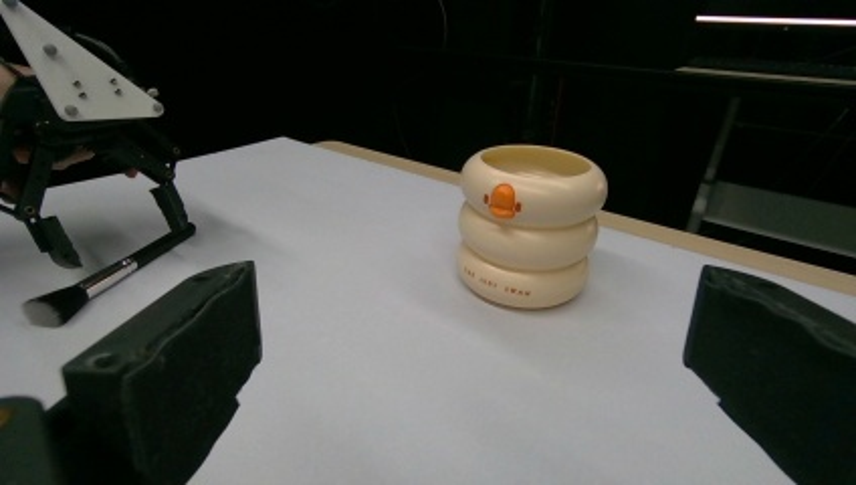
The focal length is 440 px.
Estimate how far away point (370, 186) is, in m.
0.54
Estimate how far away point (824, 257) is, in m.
1.50
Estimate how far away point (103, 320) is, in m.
0.30
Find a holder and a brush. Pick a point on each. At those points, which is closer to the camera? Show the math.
Holder: at (529, 229), depth ≈ 28.5 cm
Brush: at (99, 277), depth ≈ 32.1 cm
Compare the depths: 28.5 < 32.1
Closer to the camera: holder
